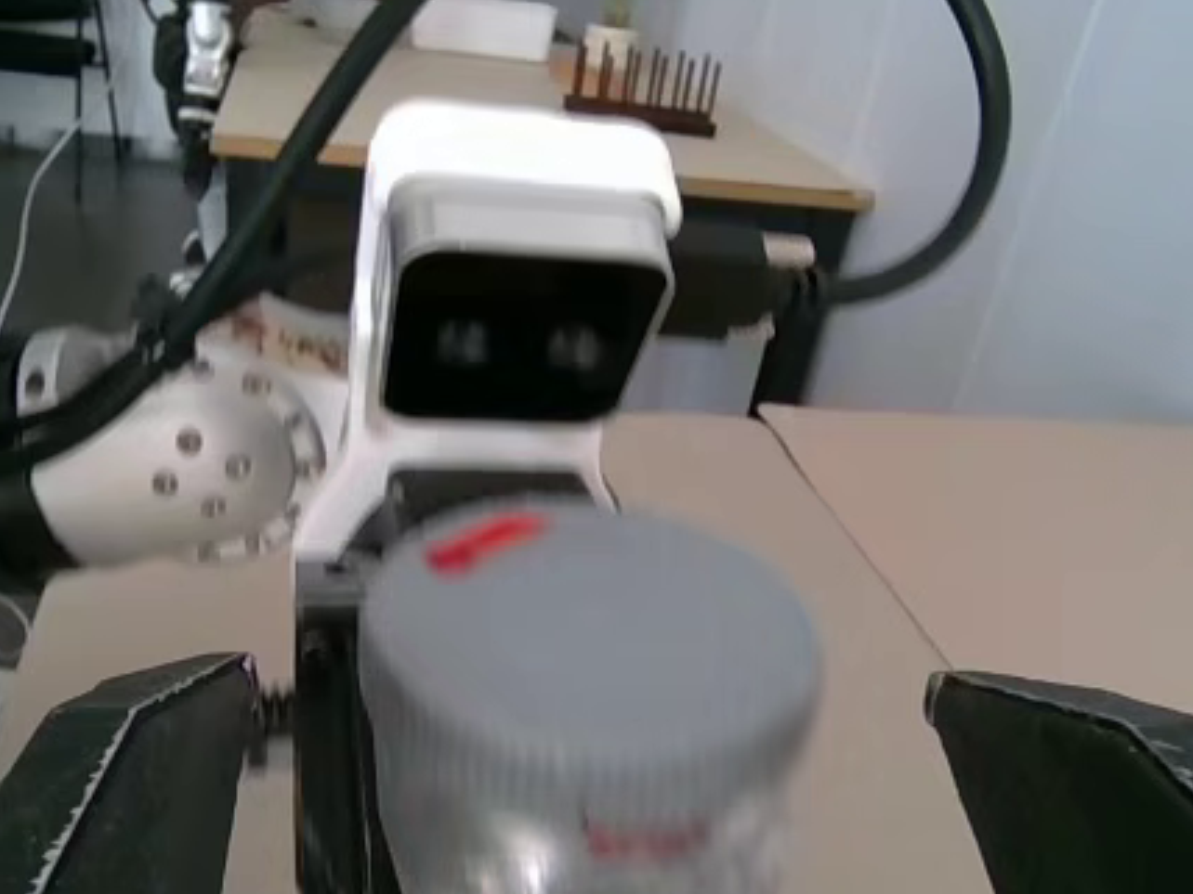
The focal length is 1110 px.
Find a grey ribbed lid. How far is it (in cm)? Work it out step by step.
Pixel: (578, 661)
Opposite edges: (364, 618), (815, 709)
Size in pixels = sqrt((815 - 364)^2 + (709 - 618)^2) = 460 px
True size ≈ 4.5 cm
Depth = focal length * true size / size in pixels = 1110 * 4.5 / 460 = 10.9 cm
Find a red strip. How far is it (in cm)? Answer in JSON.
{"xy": [500, 536], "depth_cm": 12.6}
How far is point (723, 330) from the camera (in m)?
0.184
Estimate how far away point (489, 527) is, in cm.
12.7
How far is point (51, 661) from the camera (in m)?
0.400
